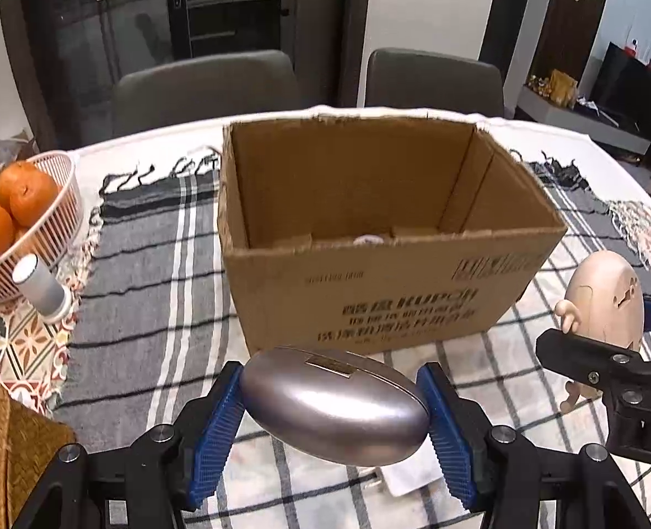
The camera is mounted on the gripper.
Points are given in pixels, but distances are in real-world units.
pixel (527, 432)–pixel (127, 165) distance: 65 cm
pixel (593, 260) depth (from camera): 12 cm
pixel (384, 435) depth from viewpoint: 8 cm
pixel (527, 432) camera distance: 24 cm
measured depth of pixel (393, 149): 29 cm
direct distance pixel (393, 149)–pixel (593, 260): 21 cm
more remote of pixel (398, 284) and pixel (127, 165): Pixel (127, 165)
